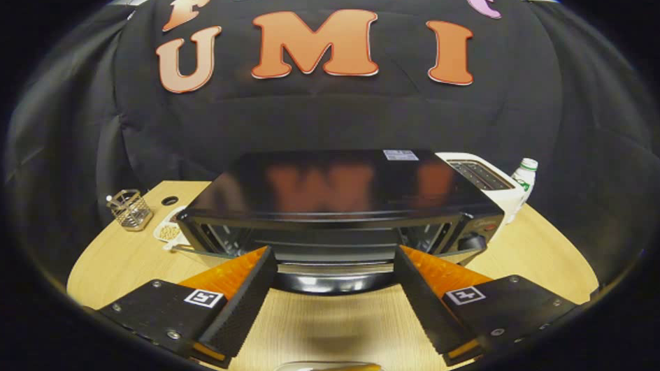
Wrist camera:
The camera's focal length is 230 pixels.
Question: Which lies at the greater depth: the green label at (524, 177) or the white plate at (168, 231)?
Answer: That would be the white plate.

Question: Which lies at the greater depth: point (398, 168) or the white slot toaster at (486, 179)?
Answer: That would be the white slot toaster at (486, 179).

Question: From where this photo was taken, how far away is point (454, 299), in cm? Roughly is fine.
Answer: 7cm from the camera.

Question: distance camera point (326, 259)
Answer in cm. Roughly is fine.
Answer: It's 32cm away.

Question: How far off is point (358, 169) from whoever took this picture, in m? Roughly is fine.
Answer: Depth: 0.32m.

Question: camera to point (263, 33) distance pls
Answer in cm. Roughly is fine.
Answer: 59cm or so.

